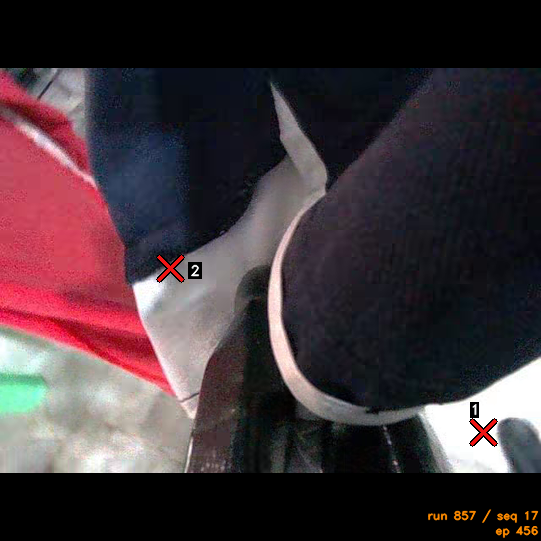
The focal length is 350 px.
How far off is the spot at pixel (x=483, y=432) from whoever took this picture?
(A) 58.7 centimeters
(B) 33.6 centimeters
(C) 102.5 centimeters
A
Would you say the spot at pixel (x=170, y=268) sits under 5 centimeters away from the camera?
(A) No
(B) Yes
A
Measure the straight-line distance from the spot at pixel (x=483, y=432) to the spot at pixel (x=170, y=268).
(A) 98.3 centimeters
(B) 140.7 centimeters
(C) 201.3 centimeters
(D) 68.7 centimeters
D
